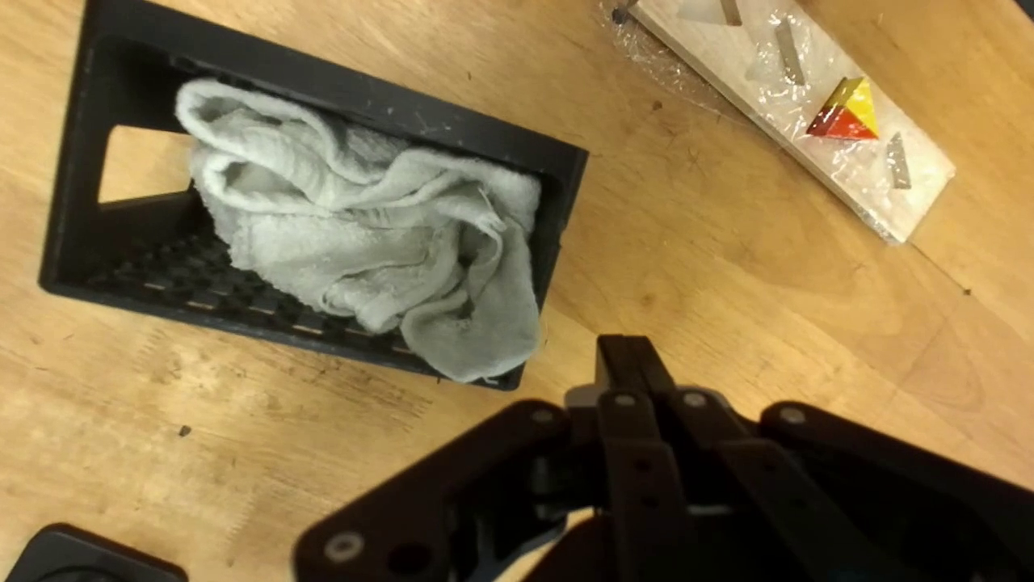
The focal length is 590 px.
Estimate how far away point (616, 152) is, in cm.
31.6
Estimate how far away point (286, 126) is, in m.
0.187
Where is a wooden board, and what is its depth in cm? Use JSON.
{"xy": [776, 112], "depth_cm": 31.3}
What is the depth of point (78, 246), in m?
0.157
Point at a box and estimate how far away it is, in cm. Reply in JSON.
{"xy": [388, 106], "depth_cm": 16.0}
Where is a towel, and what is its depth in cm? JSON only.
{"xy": [371, 235], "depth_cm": 20.4}
